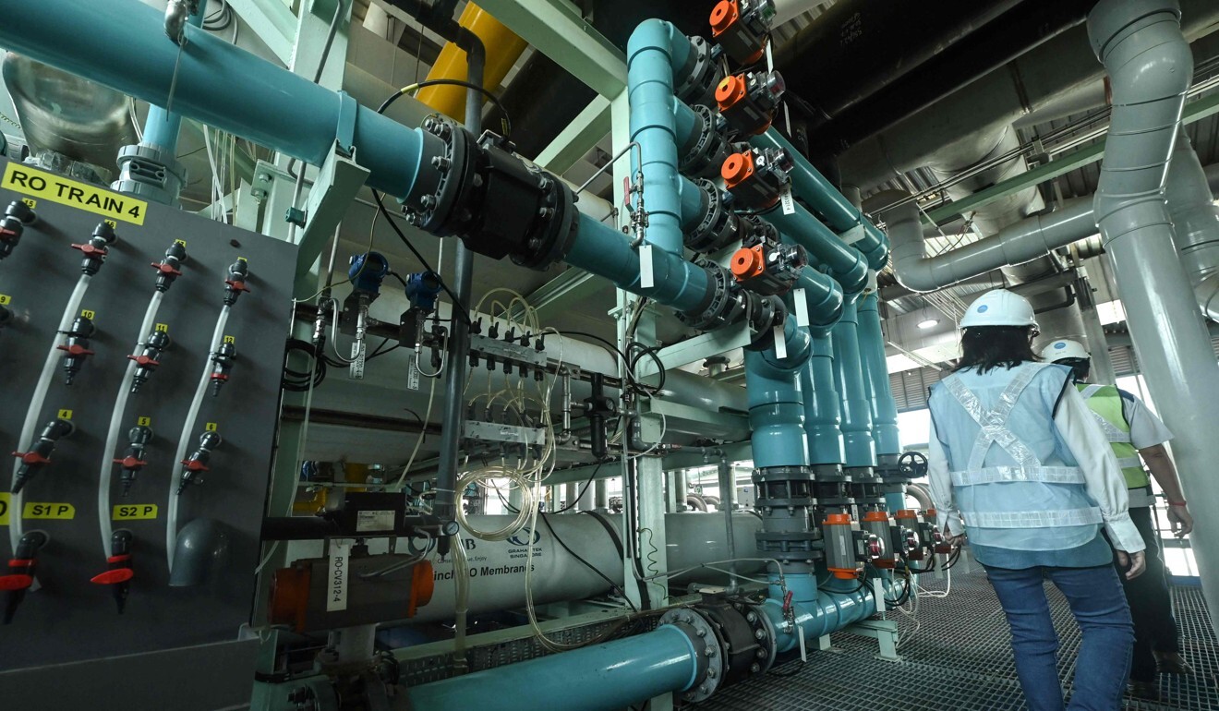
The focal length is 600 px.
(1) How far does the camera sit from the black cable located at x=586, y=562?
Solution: 2.78 m
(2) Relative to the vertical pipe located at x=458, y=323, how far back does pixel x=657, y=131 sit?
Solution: 0.56 m
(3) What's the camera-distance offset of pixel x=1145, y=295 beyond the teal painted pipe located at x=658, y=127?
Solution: 0.65 m
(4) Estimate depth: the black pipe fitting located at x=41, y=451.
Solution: 1.11 m
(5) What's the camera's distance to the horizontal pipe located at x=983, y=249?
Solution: 4.94 m
